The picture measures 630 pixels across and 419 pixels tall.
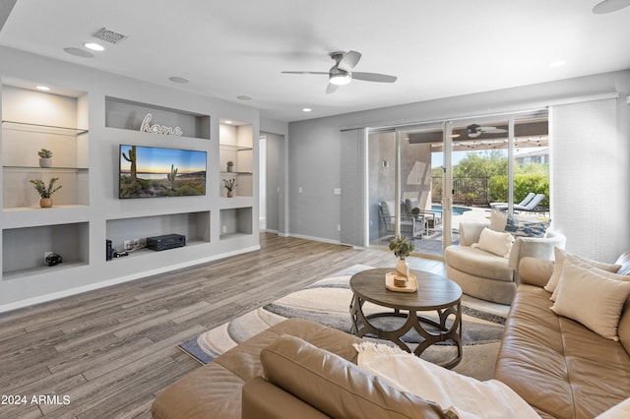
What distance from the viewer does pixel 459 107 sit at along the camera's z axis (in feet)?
16.2

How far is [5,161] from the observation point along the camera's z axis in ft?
11.1

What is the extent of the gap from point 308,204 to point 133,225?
11.6 feet

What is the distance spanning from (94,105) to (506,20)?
4461 millimetres

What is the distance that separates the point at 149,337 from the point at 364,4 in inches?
127

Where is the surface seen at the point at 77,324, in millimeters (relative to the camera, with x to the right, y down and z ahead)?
(-2189, 1056, 2846)

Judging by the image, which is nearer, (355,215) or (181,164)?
(181,164)

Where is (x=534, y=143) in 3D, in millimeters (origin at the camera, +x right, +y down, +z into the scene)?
(3172, -962, 4477)

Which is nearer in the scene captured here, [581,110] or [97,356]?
[97,356]

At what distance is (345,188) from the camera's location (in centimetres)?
627

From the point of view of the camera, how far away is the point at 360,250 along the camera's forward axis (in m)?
5.92

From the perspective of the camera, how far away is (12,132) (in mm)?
3420

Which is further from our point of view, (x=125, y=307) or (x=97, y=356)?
(x=125, y=307)

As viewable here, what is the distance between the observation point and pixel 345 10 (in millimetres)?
2479

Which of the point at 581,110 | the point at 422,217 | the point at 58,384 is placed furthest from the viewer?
the point at 422,217

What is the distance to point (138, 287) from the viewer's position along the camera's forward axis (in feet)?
12.6

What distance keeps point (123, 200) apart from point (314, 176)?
3792 mm

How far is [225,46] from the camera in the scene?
3.14 metres

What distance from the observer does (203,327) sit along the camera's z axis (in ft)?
9.18

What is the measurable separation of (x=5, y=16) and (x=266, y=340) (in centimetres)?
331

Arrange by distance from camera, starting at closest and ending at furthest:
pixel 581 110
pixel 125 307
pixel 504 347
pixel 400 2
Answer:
pixel 504 347 < pixel 400 2 < pixel 125 307 < pixel 581 110

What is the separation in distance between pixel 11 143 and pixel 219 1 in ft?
9.66

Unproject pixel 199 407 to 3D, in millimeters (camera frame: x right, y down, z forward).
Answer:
(-430, 738, 1149)
